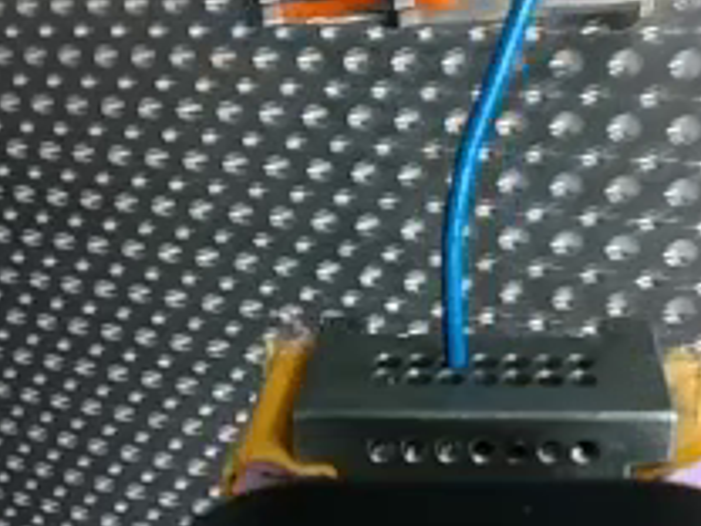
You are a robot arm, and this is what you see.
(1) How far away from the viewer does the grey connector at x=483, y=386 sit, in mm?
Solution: 117 mm
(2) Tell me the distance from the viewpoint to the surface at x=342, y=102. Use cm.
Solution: 38.0 cm
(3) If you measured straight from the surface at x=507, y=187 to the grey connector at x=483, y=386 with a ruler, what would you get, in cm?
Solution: 24.2 cm
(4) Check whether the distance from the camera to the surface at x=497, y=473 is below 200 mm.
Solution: Yes
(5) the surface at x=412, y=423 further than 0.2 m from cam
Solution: No
